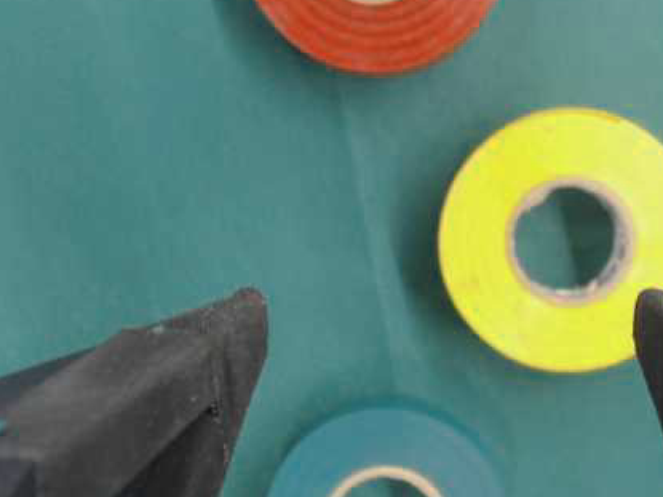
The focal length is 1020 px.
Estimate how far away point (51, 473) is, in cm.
9.2
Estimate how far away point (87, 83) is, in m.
0.303
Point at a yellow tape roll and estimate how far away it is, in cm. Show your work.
Location: (566, 331)
Opposite edges: (479, 336), (656, 140)
Apparent size = √((656 − 479)² + (336 − 140)²) = 264 px
True size ≈ 7.5 cm
Depth = focal length × true size ÷ apparent size = 1020 × 7.5 ÷ 264 = 29.0 cm
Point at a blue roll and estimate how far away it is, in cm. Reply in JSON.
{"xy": [392, 438], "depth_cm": 29.5}
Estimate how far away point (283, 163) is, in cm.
30.6
